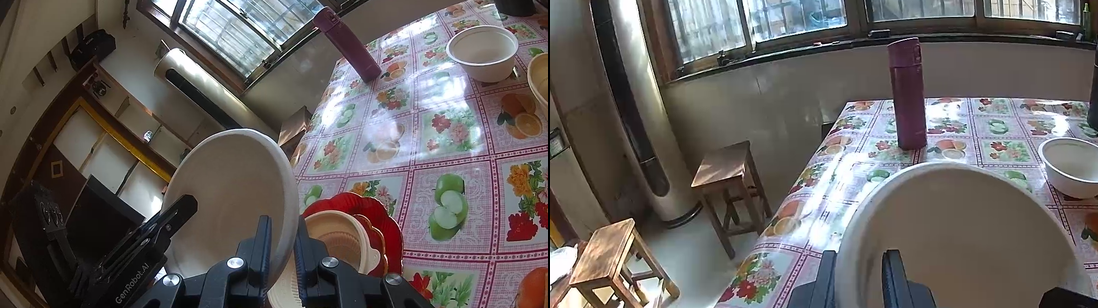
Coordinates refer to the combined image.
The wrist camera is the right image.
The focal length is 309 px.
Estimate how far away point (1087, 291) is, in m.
0.109
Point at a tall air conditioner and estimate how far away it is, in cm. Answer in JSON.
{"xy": [625, 87], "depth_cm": 131.3}
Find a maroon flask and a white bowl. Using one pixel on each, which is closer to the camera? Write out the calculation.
Maroon flask: pixel (907, 90), depth ≈ 56.2 cm
White bowl: pixel (1078, 167), depth ≈ 45.7 cm
Depths: 45.7 < 56.2
Closer: white bowl
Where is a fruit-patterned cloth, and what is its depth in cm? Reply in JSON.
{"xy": [1004, 151], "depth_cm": 56.5}
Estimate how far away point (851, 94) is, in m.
1.523
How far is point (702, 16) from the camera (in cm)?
158.5
